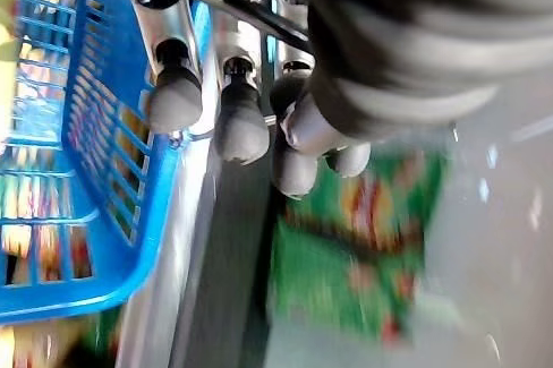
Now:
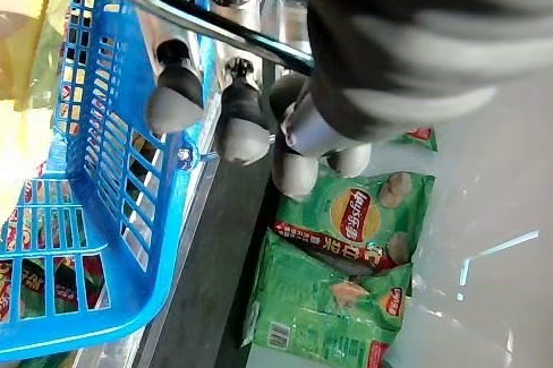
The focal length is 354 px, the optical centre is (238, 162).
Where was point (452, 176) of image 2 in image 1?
[469, 156]
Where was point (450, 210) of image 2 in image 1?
[466, 190]
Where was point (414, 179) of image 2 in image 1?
[428, 160]
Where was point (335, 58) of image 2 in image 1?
on the gripper
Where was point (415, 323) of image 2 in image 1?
[426, 298]
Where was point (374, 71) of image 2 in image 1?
on the gripper
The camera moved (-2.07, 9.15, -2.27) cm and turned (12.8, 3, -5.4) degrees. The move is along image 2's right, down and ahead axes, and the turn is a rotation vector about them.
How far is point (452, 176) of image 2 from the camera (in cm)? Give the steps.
Same point in image 1: (469, 156)
Lens distortion: small
With the camera's turn undone = (469, 156) rotated by (-12.8, -3, 5.4) degrees = (445, 256)
Shift in y = 256 − 176 = 80 px
Pixels from centre = 256 − 162 = 94 px
Depth = (focal length × move down − pixels from centre × move ahead) / shift = (354 × 9.15 − 94 × (-2.27)) / 80 = (3239.1 − (-213.38)) / 80 = 3452.48 / 80 = 43.2 cm
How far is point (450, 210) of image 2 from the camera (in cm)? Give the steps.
Same point in image 1: (466, 190)
Lens distortion: small
With the camera's turn undone = (466, 190) rotated by (-12.8, -3, 5.4) degrees = (444, 291)
Shift in y = 291 − 210 = 81 px
Pixels from centre = 291 − 162 = 129 px
Depth = (focal length × move down − pixels from centre × move ahead) / shift = (354 × 9.15 − 129 × (-2.27)) / 81 = (3239.1 − (-292.83)) / 81 = 3531.93 / 81 = 43.6 cm
